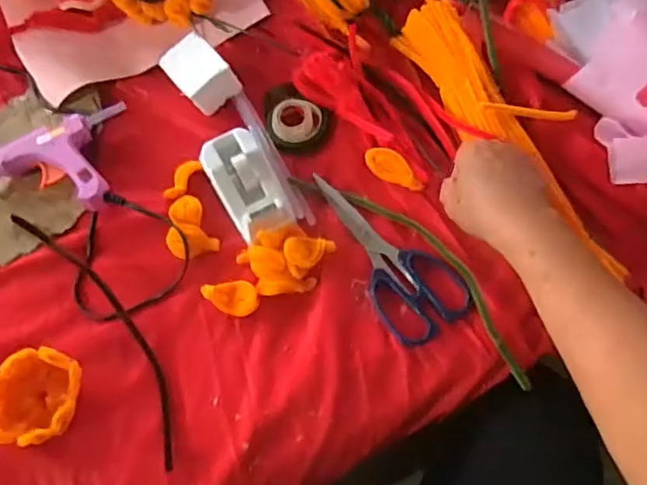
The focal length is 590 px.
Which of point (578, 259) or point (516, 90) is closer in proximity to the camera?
point (578, 259)

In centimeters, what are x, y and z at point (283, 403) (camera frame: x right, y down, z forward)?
(-3.1, 12.6, 46.7)

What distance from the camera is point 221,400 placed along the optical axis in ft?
1.557

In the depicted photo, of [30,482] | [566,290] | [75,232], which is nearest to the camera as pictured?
[566,290]

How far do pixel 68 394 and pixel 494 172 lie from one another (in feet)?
1.219

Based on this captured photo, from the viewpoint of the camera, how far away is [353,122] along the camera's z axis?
21.70 inches

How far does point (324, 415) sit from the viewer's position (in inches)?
18.43

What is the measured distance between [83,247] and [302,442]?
25.8 centimetres

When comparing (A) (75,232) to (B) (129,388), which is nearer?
(B) (129,388)

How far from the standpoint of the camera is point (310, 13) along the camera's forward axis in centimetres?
60.6

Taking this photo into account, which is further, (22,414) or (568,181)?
(568,181)

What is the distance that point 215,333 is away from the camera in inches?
19.54

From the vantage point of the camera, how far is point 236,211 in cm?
52.4

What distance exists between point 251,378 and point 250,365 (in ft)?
0.035

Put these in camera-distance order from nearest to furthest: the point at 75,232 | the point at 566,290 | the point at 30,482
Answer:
the point at 566,290 → the point at 30,482 → the point at 75,232

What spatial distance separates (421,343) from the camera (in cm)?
48.4

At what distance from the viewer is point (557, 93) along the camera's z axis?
1.845ft

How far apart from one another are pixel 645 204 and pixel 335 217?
0.892 feet

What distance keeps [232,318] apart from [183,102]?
223mm

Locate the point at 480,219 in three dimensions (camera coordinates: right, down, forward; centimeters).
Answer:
(11.5, -1.7, 43.6)

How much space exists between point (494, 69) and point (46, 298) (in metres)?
0.450

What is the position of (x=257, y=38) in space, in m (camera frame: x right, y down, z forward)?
(-0.069, -0.211, 0.615)

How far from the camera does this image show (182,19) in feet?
2.013
